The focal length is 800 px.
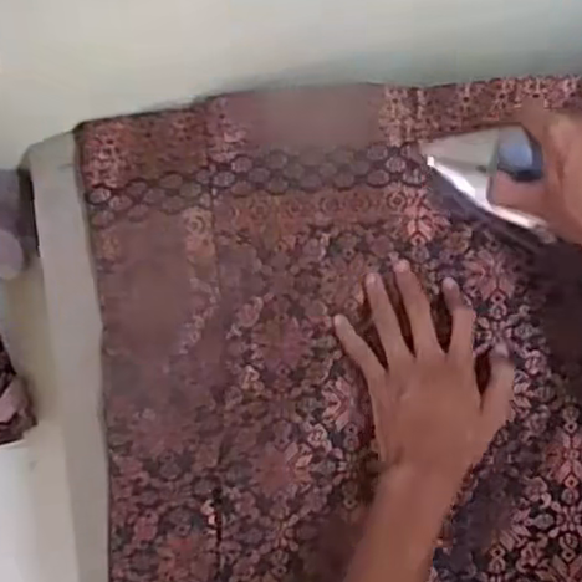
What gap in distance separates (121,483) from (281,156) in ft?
0.989

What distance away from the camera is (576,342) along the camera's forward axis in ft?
2.029

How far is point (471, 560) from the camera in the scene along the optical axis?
23.56 inches

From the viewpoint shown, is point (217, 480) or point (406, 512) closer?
point (406, 512)

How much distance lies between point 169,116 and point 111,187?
0.077 metres

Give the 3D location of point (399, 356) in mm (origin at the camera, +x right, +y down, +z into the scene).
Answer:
(86, 52, 620)

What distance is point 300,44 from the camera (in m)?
0.561

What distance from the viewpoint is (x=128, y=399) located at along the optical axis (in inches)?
26.92

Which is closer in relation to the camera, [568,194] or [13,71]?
[568,194]

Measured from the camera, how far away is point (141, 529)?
2.179 ft

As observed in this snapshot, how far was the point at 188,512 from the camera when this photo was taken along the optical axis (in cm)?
65.7

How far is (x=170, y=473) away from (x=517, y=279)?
325 mm

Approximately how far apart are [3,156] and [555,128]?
528 millimetres

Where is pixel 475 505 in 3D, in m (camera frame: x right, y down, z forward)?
(0.147, 0.171, 0.611)

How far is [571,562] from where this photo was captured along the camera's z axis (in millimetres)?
591

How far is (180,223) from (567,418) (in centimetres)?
35.9

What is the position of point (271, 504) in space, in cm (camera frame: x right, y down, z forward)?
(-1.5, 17.2, 63.5)

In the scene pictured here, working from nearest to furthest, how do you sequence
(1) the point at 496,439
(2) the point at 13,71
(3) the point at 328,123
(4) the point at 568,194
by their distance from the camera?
(4) the point at 568,194
(1) the point at 496,439
(3) the point at 328,123
(2) the point at 13,71

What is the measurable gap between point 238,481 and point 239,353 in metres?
0.105

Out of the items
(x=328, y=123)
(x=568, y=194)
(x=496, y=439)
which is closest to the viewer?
(x=568, y=194)

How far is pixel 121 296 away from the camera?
0.708m

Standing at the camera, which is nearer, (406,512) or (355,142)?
(406,512)

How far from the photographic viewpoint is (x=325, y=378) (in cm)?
65.5
